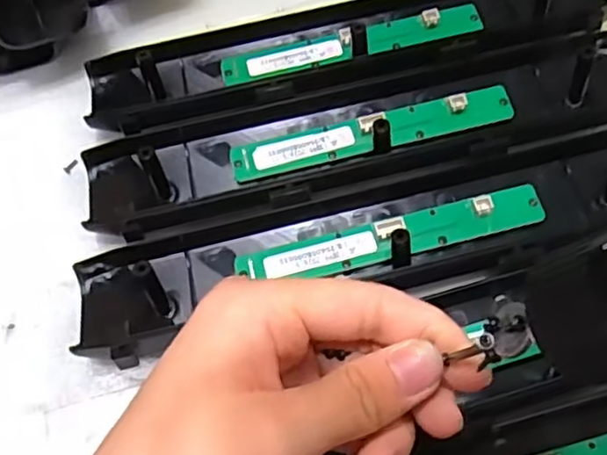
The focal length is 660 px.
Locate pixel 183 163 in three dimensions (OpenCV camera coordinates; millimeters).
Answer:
(-59, -31, 324)

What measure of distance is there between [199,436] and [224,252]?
140 millimetres

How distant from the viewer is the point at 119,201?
0.31 m

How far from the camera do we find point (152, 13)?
0.38 meters

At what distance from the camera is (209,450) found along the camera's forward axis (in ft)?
0.55

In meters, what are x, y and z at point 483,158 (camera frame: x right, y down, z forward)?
(0.081, -0.031, 0.294)

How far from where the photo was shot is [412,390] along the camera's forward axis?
191mm

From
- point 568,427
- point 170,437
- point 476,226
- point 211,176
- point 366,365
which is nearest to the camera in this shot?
point 170,437

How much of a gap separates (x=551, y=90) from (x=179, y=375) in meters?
0.24

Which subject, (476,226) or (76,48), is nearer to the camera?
(476,226)

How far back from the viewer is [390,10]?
0.36m

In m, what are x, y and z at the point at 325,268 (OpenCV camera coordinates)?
(0.010, 0.018, 0.289)

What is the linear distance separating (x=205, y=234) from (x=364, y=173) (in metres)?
0.08

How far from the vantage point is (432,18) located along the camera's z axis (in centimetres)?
34.3

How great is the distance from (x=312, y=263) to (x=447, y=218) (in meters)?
0.06

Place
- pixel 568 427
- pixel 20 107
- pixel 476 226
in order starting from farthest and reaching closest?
pixel 20 107, pixel 476 226, pixel 568 427

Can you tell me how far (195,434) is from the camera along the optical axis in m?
0.17

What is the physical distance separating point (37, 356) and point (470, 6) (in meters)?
0.28

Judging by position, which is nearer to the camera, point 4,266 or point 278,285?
point 278,285

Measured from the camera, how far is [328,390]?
0.18 metres

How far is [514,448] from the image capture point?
9.54 inches

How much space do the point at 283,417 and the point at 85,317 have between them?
0.15 m

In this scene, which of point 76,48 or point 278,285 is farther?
point 76,48
